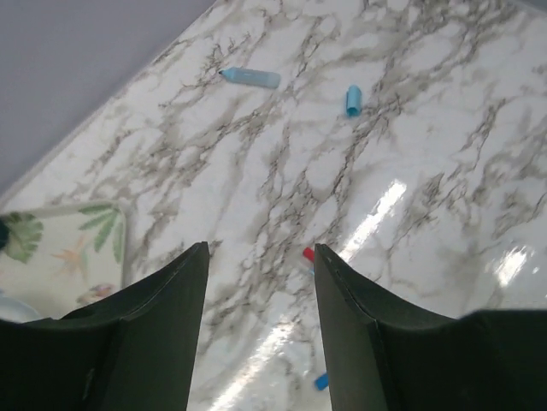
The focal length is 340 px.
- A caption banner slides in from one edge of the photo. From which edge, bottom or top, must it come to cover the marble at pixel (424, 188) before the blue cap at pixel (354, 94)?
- bottom
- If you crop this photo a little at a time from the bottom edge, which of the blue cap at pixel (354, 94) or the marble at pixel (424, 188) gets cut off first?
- the marble
